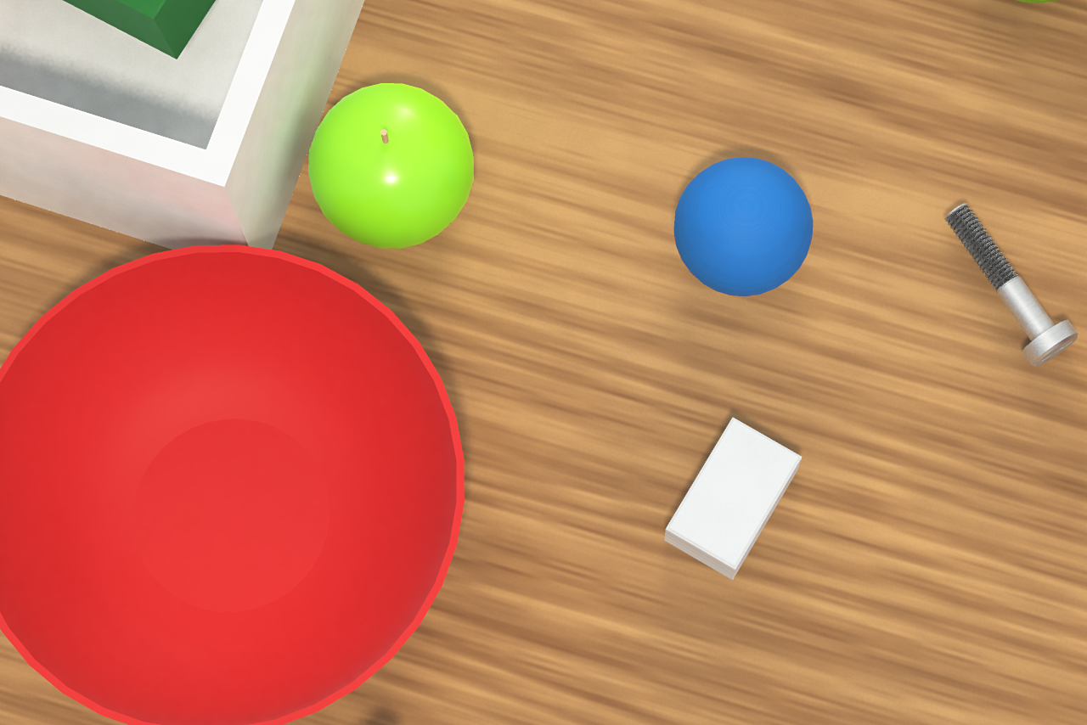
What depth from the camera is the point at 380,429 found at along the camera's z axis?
1.137 meters

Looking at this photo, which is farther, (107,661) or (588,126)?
(588,126)

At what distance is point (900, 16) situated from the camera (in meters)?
1.197

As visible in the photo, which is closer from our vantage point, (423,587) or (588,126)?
(423,587)

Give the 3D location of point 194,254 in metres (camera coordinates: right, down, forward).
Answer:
(-0.138, -0.043, 1.114)

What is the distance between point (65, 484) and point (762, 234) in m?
0.298

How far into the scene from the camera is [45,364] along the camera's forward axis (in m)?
1.120

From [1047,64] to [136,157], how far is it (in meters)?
0.393

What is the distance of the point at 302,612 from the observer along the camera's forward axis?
3.708ft

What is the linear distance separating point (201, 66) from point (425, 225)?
0.442 ft

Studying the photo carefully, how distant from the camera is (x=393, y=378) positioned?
3.693 feet

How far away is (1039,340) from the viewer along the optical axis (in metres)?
1.138

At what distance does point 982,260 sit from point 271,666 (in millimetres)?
334

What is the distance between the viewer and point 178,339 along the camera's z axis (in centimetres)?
114.5

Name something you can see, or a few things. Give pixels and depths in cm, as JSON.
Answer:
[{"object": "ball", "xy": [743, 227], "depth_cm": 111.7}, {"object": "block", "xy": [732, 498], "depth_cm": 111.9}]

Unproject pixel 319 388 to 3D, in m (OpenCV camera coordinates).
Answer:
(-0.091, 0.011, 1.147)

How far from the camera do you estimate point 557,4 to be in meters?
1.202
